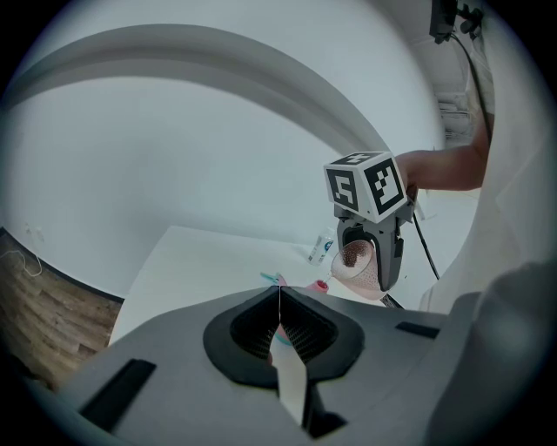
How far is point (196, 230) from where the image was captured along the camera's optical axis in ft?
1.589

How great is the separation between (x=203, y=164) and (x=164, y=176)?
0.170 m

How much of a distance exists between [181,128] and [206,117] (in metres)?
0.105

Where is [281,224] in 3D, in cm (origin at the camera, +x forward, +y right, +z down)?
(68.3, 1.2, 0.7)

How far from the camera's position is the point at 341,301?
7.5cm

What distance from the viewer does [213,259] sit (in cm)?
38.0

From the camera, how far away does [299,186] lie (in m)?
0.637

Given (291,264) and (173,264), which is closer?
(173,264)

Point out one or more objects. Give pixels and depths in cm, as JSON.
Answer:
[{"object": "white table", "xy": [201, 262], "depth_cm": 34.5}]

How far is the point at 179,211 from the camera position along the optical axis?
0.478 meters

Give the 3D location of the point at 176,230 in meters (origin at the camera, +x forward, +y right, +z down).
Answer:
(0.424, -0.391, 0.028)

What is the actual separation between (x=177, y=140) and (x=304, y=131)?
0.539 meters

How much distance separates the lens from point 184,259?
0.326 meters

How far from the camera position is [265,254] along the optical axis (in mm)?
513

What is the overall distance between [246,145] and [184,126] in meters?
0.260

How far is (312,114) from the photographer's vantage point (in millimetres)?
510

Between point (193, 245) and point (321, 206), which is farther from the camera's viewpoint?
point (321, 206)

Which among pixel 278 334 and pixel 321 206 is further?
pixel 321 206
